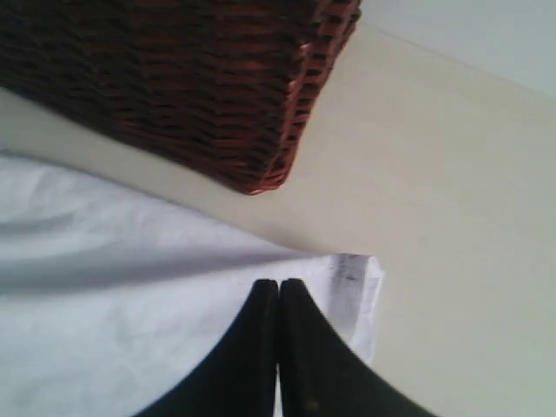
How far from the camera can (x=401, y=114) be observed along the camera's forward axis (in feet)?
1.301

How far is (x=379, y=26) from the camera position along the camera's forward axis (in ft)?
1.451

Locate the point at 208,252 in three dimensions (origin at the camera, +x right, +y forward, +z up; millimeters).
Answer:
(-49, 316, -45)

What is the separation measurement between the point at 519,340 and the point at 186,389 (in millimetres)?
321

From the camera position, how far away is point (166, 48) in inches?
8.71

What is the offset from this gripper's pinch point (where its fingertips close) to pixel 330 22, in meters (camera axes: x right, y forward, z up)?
(0.021, 0.062, 0.105)

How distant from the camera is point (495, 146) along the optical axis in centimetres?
39.2

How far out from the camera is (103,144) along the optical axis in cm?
34.5

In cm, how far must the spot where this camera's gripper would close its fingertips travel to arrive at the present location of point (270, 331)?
3.2

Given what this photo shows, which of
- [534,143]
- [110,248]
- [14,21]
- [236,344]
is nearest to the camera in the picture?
[236,344]

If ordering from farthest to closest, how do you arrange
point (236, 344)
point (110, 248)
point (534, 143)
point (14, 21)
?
point (534, 143) > point (110, 248) > point (14, 21) > point (236, 344)

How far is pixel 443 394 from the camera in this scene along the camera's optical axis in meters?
0.291

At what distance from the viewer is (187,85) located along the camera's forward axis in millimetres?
246

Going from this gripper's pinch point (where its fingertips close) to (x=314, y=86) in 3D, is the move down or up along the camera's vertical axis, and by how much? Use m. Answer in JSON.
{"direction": "up", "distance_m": 0.090}

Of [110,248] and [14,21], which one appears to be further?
[110,248]

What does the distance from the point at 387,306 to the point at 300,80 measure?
0.602ft

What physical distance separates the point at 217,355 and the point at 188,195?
10.37 inches

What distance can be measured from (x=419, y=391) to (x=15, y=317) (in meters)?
0.271

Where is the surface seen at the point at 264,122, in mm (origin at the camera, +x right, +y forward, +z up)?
(-7, 259, 42)

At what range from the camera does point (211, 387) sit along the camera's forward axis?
2.67 inches

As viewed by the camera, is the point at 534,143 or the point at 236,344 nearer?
the point at 236,344

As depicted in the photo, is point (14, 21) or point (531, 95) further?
point (531, 95)

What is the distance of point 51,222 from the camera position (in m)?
0.311

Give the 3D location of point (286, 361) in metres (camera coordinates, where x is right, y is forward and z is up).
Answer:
(0.002, 0.091, -0.036)

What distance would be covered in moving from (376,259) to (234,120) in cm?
15.5

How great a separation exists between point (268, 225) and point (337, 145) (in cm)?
9.8

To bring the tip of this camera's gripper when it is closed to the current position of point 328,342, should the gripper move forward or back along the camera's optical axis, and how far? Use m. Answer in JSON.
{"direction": "back", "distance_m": 0.036}
